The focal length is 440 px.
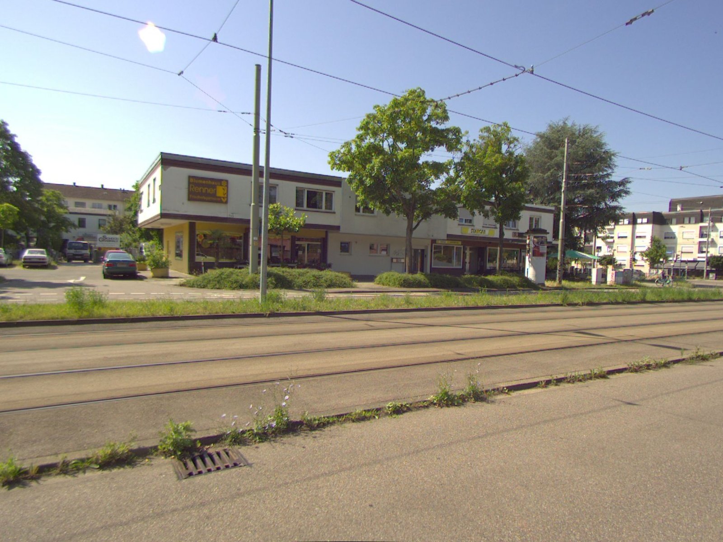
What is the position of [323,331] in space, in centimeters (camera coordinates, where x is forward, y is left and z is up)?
(920, 80, -120)

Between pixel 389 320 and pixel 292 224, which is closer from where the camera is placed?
pixel 389 320

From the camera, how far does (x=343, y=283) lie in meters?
23.5

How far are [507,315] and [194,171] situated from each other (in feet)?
68.7

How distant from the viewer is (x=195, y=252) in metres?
29.6

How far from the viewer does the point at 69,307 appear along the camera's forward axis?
364 inches

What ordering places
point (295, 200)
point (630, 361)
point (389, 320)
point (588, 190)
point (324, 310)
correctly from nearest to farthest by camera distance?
point (630, 361) < point (389, 320) < point (324, 310) < point (295, 200) < point (588, 190)

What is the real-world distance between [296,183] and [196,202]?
6.78 meters

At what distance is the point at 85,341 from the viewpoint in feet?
24.3

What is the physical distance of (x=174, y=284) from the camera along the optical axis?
20142mm

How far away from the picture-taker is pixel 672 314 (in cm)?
1495

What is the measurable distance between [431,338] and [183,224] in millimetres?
24861

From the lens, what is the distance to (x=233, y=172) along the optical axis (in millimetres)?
27864

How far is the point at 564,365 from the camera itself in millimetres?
6928

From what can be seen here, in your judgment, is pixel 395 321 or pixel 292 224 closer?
pixel 395 321

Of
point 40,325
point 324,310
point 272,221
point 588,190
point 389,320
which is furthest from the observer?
point 588,190

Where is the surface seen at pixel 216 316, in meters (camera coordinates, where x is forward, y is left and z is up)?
(10.40, 3.42, -1.03)

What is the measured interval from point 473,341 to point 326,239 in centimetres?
2558

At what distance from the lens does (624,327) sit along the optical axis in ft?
38.2

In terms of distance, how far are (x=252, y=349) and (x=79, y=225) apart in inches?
2965

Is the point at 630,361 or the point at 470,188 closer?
the point at 630,361

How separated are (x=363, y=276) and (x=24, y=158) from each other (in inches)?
1498

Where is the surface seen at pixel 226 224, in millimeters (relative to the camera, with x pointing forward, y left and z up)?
(29750, 9091, 3042)
